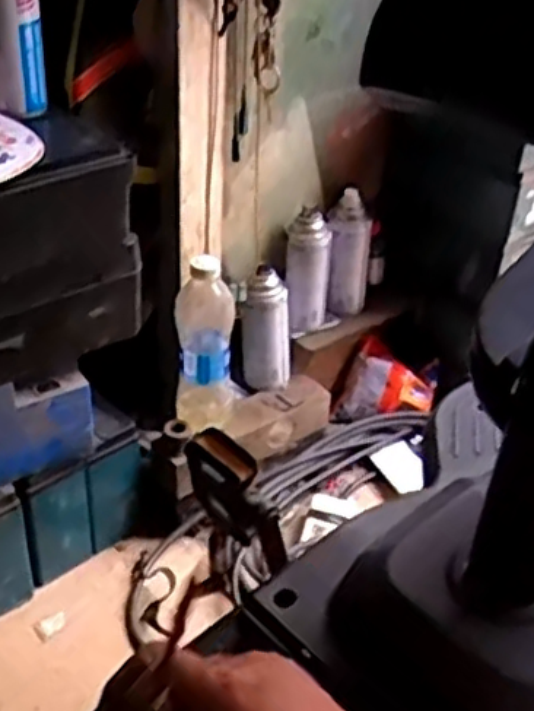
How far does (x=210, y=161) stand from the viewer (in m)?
0.973

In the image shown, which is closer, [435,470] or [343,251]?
[435,470]

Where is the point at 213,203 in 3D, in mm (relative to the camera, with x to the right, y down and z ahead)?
(-61, -173, 1007)

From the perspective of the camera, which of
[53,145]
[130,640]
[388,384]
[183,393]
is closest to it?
[53,145]

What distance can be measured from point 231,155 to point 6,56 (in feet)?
0.890

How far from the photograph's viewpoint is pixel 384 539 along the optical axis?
590 mm

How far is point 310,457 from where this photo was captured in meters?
1.171

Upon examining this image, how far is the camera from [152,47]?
88.2 centimetres

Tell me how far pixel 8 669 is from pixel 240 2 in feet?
2.411

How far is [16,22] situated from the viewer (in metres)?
0.804

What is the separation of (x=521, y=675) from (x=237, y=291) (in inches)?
26.21

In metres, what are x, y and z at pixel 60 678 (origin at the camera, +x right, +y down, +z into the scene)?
(-0.219, 0.342, 0.916)

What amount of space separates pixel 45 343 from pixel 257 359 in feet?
1.067

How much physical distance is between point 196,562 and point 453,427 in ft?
1.345

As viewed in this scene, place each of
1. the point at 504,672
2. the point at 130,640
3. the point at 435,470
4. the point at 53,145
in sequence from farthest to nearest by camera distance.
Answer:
the point at 130,640 → the point at 53,145 → the point at 435,470 → the point at 504,672

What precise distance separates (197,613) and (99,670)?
0.132 metres

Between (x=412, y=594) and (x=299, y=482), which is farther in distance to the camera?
(x=299, y=482)

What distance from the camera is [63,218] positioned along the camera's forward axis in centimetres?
81.8

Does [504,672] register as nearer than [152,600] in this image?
Yes

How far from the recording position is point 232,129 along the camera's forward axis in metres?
0.974

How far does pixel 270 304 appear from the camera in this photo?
1102mm

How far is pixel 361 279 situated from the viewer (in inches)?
47.51

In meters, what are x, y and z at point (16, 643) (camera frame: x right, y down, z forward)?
(-0.277, 0.319, 0.956)
